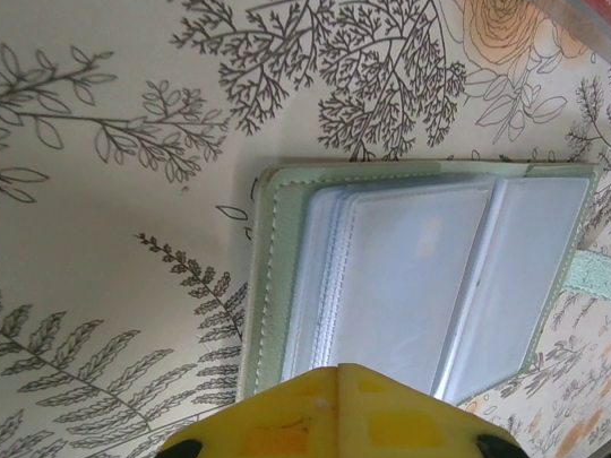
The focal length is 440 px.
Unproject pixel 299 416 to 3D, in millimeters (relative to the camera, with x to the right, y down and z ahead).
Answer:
(-1, 31, 72)

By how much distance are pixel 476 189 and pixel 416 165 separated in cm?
2.0

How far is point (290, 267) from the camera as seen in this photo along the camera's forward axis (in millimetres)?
99

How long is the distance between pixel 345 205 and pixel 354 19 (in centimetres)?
4.0

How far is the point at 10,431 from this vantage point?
87 mm

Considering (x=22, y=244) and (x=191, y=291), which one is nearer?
(x=22, y=244)

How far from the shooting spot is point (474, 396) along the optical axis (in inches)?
7.26

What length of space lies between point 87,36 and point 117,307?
1.94 inches

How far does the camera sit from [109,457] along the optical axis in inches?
3.99

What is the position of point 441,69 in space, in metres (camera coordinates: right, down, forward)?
(0.036, -0.042, 0.113)

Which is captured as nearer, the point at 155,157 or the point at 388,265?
the point at 155,157

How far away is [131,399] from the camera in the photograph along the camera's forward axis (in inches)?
3.89

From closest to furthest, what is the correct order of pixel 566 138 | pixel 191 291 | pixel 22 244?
pixel 22 244 → pixel 191 291 → pixel 566 138

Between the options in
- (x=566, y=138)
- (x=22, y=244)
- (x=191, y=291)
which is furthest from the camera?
(x=566, y=138)

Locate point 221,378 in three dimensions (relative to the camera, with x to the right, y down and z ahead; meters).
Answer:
(-0.021, 0.037, 0.111)

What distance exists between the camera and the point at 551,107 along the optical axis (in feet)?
0.485

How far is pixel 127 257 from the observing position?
0.086 metres

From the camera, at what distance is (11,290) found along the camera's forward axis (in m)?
0.077

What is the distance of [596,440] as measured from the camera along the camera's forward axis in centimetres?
39.9

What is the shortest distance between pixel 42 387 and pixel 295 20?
86 mm

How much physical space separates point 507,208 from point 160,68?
0.114m

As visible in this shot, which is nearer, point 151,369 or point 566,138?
point 151,369

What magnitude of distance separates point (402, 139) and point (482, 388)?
127 mm
